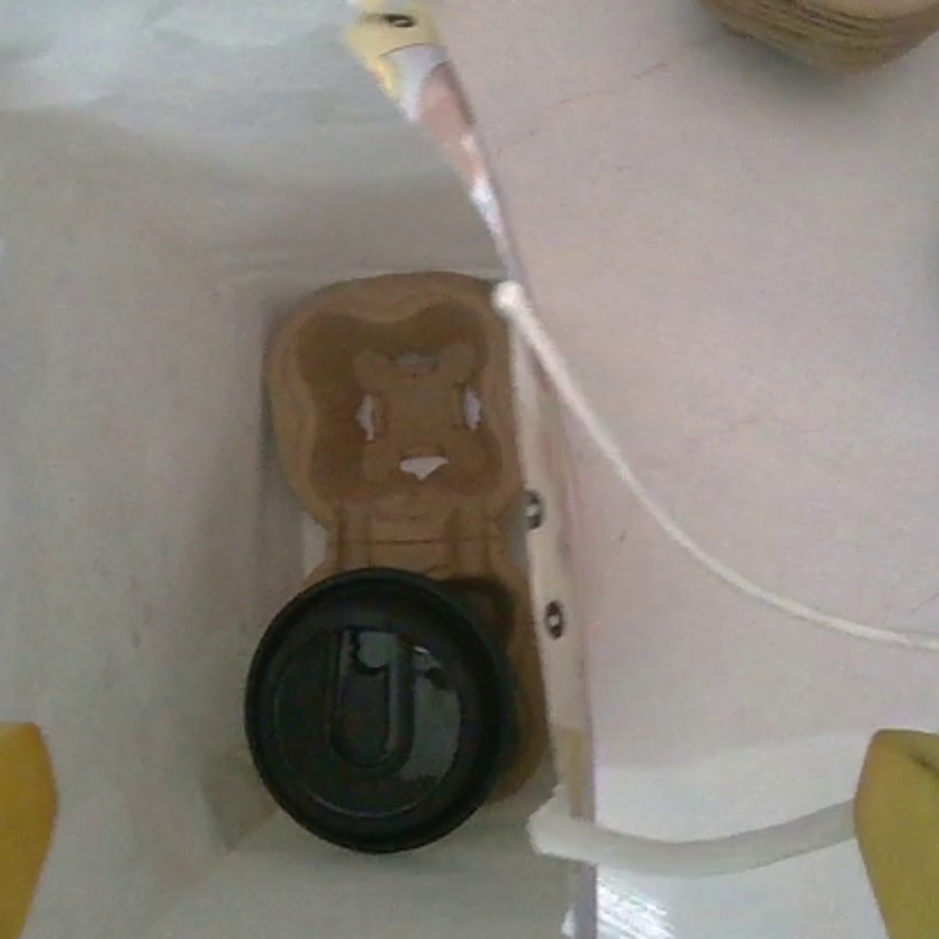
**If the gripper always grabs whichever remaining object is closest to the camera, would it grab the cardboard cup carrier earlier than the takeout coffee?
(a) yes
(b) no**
b

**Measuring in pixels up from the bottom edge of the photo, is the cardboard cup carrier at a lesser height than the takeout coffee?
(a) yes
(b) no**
b

